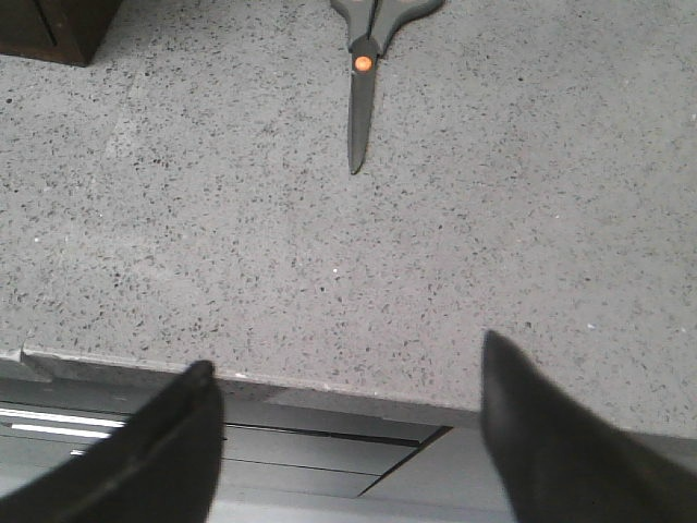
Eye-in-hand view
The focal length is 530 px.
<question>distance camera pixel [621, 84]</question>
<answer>0.355m</answer>
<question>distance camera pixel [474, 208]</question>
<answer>0.296m</answer>
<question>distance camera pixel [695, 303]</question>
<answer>0.279m</answer>
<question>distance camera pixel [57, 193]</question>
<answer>0.276m</answer>
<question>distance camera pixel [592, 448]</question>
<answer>0.076m</answer>
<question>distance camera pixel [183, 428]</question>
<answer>0.090m</answer>
